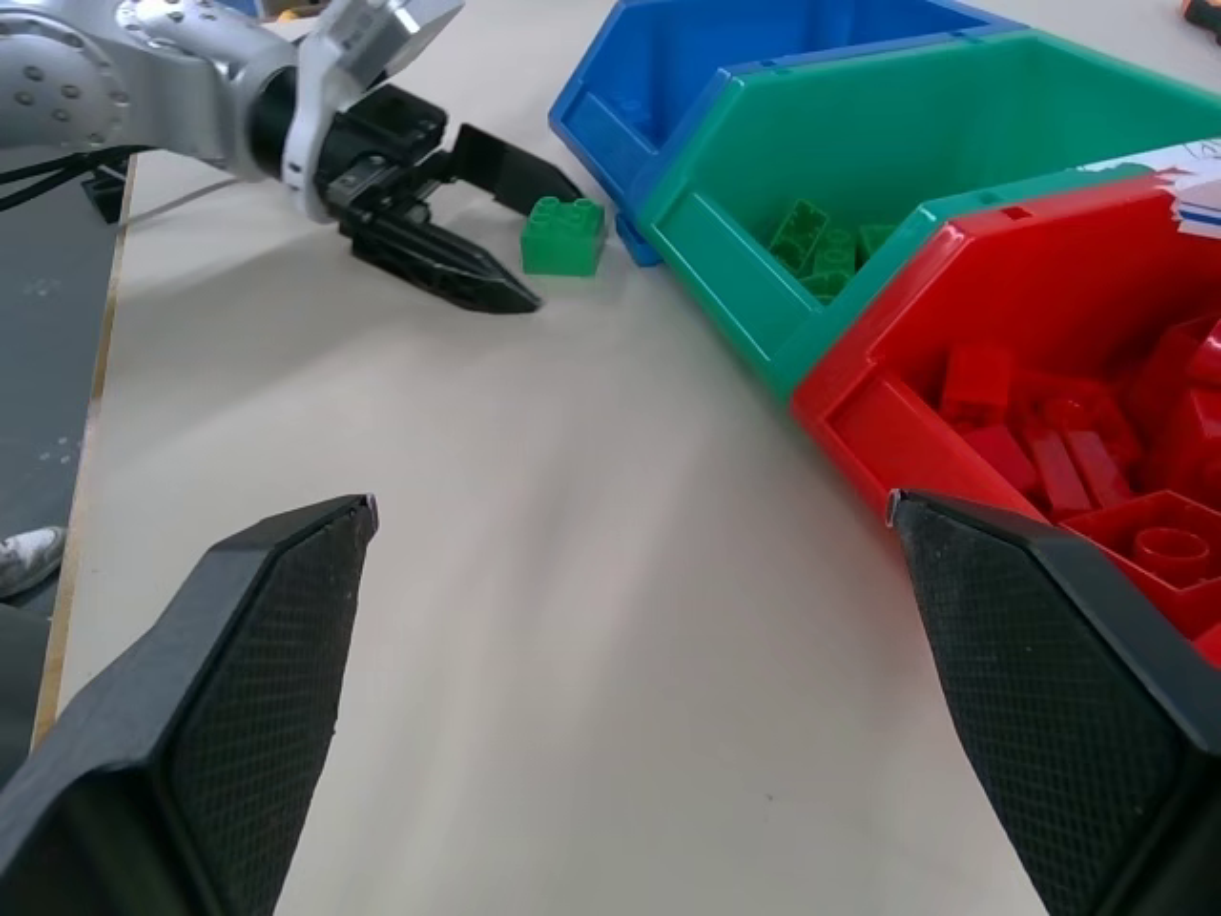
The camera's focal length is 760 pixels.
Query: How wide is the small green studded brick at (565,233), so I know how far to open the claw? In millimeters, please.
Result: 35 millimeters
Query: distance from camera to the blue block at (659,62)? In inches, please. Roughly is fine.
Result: 15 inches
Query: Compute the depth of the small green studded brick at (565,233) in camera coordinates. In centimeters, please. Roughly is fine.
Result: 33 centimeters
